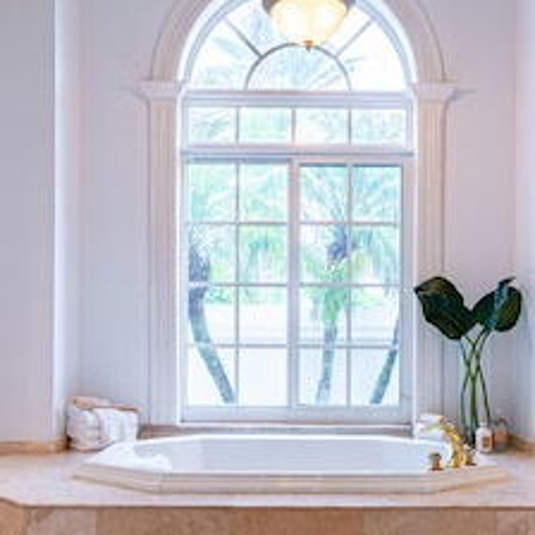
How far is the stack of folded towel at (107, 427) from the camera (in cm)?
370.5
